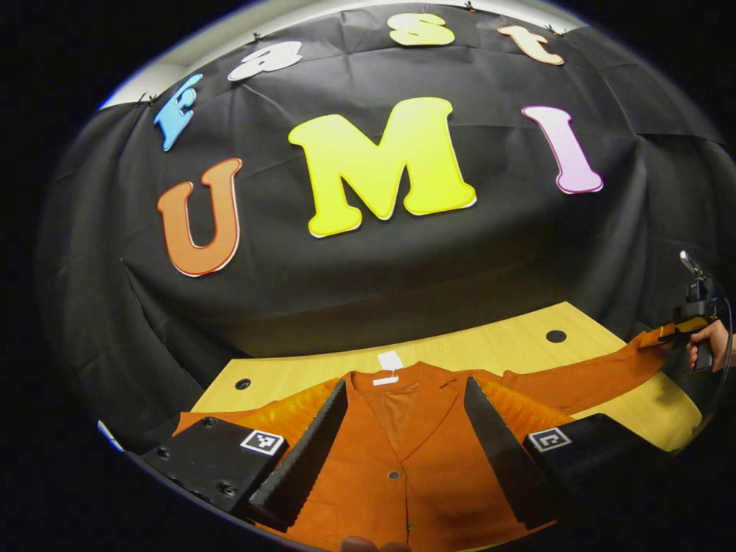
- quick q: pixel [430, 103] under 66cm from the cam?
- Yes
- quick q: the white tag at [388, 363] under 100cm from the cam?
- Yes
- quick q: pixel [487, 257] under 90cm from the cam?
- Yes
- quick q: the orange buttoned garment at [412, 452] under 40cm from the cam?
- Yes
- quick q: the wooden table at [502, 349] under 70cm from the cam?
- Yes
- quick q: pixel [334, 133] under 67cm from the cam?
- Yes
